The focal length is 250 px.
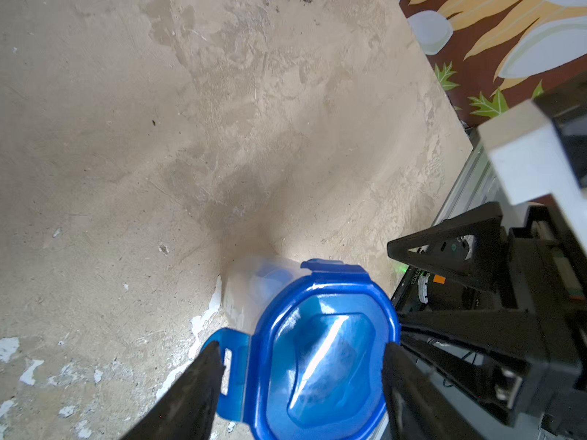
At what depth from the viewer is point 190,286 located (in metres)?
0.227

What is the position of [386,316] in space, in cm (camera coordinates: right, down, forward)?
(4.9, 4.8, 13.0)

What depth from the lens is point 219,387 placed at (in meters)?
0.094

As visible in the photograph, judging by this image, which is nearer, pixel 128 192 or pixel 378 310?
pixel 378 310

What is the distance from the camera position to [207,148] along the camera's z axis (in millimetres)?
234

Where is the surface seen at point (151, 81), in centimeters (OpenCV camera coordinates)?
(-12.1, -11.1, 21.5)

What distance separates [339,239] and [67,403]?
0.885ft

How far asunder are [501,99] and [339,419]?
0.514 m

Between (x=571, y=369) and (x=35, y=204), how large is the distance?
31.4 cm

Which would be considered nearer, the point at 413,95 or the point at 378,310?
the point at 378,310

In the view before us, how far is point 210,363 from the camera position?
0.084 meters

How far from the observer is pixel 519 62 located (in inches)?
13.87

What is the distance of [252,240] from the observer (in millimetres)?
252

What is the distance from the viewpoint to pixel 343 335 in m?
0.121

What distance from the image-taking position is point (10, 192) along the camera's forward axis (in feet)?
0.587

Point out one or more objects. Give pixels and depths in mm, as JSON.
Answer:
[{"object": "blue clip lid", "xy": [318, 354], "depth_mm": 116}]

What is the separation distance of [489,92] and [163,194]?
1.696 ft

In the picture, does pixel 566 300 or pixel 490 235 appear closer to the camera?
pixel 566 300
